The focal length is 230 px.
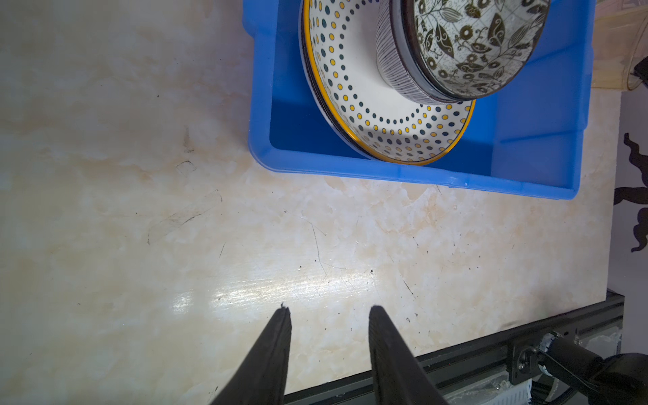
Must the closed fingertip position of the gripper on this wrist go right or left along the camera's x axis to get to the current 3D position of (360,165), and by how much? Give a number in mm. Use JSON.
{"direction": "right", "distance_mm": 25}

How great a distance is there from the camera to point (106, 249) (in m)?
0.19

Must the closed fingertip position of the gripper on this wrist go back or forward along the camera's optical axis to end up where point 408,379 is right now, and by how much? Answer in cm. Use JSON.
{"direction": "back", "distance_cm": 3.4}

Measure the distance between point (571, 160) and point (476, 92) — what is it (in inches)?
7.48

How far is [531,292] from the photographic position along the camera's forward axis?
40.4cm

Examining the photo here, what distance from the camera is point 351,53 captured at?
217mm

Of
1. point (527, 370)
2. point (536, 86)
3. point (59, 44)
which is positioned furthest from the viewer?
point (527, 370)

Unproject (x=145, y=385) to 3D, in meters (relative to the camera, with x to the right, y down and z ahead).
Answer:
(-0.162, 0.161, 0.203)

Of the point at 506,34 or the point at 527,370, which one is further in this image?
the point at 527,370

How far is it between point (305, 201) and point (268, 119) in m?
0.12

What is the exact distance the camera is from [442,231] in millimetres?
322

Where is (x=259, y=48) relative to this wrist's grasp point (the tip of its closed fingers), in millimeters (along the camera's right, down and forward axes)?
(-38, -130, 39)

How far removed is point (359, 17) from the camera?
0.22 meters

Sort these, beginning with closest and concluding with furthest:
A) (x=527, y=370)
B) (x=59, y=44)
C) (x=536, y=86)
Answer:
(x=59, y=44)
(x=536, y=86)
(x=527, y=370)

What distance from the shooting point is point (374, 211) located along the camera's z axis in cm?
28.0

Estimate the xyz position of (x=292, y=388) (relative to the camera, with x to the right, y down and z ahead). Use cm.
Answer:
(-3.8, 20.3, 25.2)

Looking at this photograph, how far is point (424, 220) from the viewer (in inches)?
12.15

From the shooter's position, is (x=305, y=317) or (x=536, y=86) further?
(x=536, y=86)

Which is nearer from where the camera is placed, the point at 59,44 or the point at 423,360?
the point at 59,44

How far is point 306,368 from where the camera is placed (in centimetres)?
25.7

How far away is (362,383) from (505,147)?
1.177 feet

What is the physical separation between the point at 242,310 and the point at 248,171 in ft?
0.43

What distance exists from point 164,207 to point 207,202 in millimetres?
34

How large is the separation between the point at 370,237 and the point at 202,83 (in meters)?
0.23

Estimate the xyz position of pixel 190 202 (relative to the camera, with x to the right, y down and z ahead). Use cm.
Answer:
(-12.5, 0.7, 20.9)

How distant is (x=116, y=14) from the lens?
183 millimetres

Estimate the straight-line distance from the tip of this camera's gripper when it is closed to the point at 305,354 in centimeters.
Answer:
20.2
